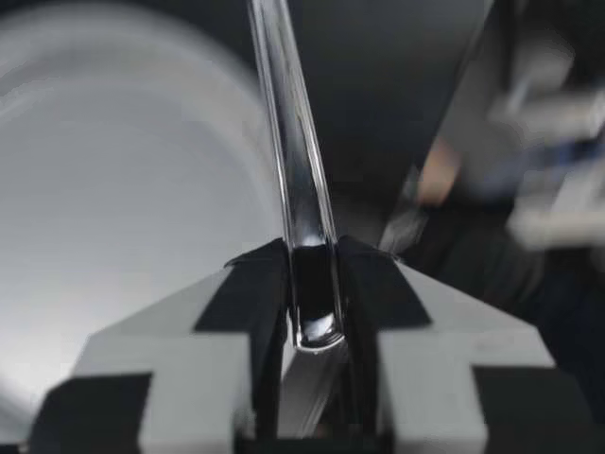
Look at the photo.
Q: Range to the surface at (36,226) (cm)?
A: 27.8 centimeters
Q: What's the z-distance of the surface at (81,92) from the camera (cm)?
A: 29.3 centimeters
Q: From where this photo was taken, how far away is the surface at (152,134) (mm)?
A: 321 millimeters
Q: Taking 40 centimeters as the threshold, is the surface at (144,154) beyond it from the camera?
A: no
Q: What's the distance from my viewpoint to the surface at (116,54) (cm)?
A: 30.6 centimeters
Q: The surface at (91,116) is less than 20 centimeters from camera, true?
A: no
